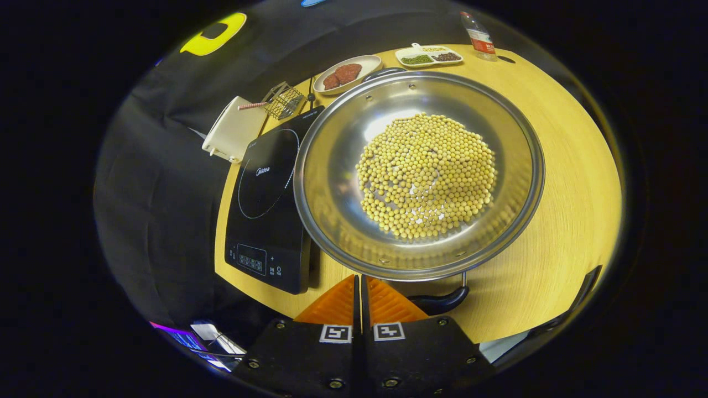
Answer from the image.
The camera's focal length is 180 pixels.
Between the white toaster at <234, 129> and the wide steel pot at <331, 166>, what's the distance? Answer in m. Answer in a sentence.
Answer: The vector from the white toaster at <234, 129> to the wide steel pot at <331, 166> has a length of 0.387 m.
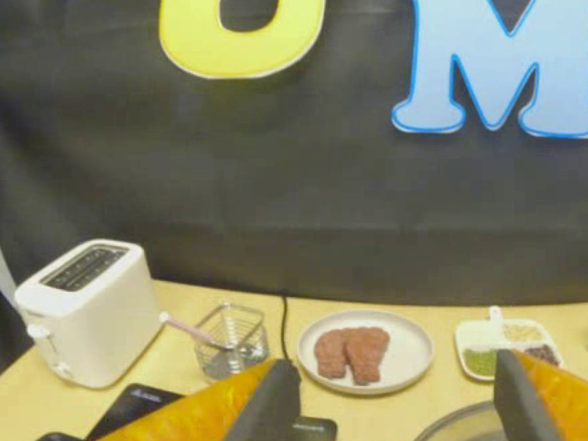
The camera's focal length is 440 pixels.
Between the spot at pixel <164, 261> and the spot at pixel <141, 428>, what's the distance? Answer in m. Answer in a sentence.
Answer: The vector from the spot at pixel <164, 261> to the spot at pixel <141, 428> has a length of 0.818 m.
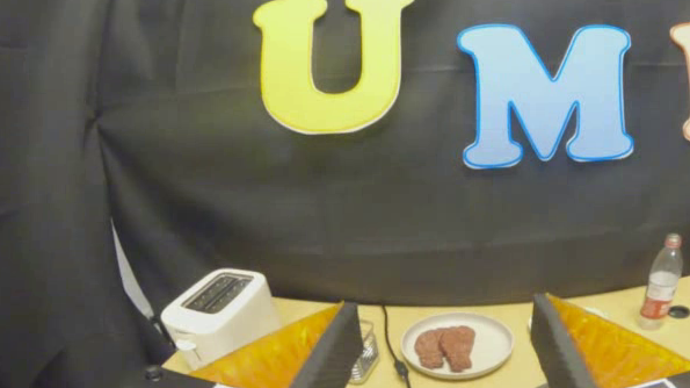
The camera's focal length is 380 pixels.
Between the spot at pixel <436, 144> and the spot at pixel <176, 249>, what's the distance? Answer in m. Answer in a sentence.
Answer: The vector from the spot at pixel <436, 144> to the spot at pixel <176, 249> has a length of 0.752 m.
